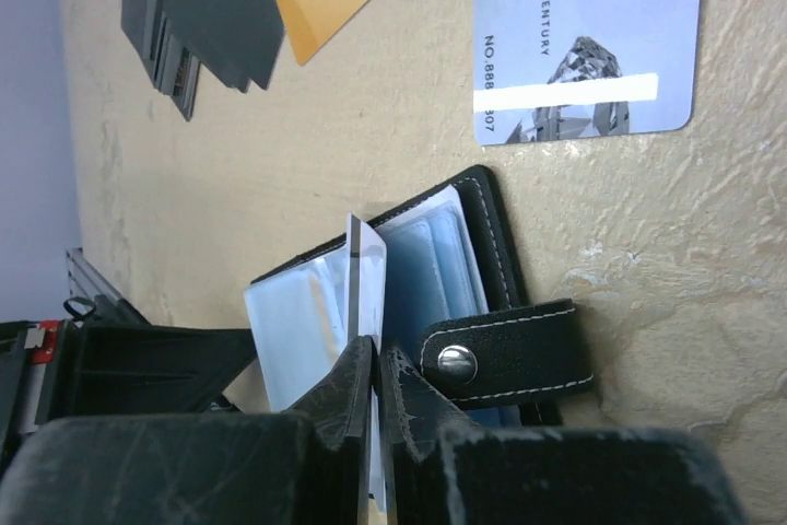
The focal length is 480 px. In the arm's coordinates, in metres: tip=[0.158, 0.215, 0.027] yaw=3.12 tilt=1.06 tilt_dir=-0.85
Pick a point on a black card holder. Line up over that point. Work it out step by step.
Black card holder: at (521, 339)
Where the gripper would land: (423, 342)
Offset right in the image: about 0.048 m
Offset up in the image: about 0.013 m
Image right, in the arm's axes = (cos(yaw), sin(yaw)) = (cos(3.12), sin(3.12)) = (-1.000, 0.022)
Image up, in the arm's axes = (-sin(yaw), cos(yaw)) = (-0.022, -1.000)
Move = offset right * image right + offset up * image up = 0.048 * (-1.000, 0.022) + 0.013 * (-0.022, -1.000) = (-0.048, -0.012) m
New position = tip + move = (0.158, 0.215) + (-0.048, -0.012) = (0.110, 0.203) m
Distance to move = sqrt((-0.048)^2 + (-0.012)^2) = 0.049 m
Lined up already (within 0.02 m)? 0.049 >= 0.02, so no
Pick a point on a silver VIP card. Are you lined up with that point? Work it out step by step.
Silver VIP card: at (583, 73)
Where the gripper would land: (423, 342)
Offset right in the image: about 0.054 m
Offset up in the image: about 0.075 m
Image right, in the arm's axes = (cos(yaw), sin(yaw)) = (cos(3.12), sin(3.12)) = (-1.000, 0.022)
Image up, in the arm's axes = (-sin(yaw), cos(yaw)) = (-0.022, -1.000)
Move = offset right * image right + offset up * image up = 0.054 * (-1.000, 0.022) + 0.075 * (-0.022, -1.000) = (-0.056, -0.074) m
New position = tip + move = (0.158, 0.215) + (-0.056, -0.074) = (0.102, 0.141) m
Distance to move = sqrt((-0.056)^2 + (-0.074)^2) = 0.093 m
Lined up (within 0.02 m)? 0.093 >= 0.02, so no
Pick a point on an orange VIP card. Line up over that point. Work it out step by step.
Orange VIP card: at (319, 27)
Where the gripper would land: (423, 342)
Offset right in the image: about -0.051 m
Offset up in the image: about 0.114 m
Image right, in the arm's axes = (cos(yaw), sin(yaw)) = (cos(3.12), sin(3.12)) = (-1.000, 0.022)
Image up, in the arm's axes = (-sin(yaw), cos(yaw)) = (-0.022, -1.000)
Move = offset right * image right + offset up * image up = -0.051 * (-1.000, 0.022) + 0.114 * (-0.022, -1.000) = (0.048, -0.115) m
New position = tip + move = (0.158, 0.215) + (0.048, -0.115) = (0.206, 0.100) m
Distance to move = sqrt(0.048^2 + (-0.115)^2) = 0.125 m
Lined up already (within 0.02 m)? 0.125 >= 0.02, so no
